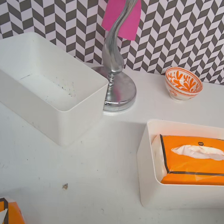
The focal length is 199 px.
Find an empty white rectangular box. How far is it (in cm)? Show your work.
Position in the image: (79, 125)
Opposite edges: (16, 113), (61, 49)
Span in pixels = √((61 - 16)² + (113 - 49)²) = 78 px
True span ≈ 16.6 cm
Depth = focal length × true span / span in pixels = 199 × 16.6 / 78 = 42.4 cm
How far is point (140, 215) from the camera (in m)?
0.360
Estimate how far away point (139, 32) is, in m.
0.594
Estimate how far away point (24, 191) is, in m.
0.331
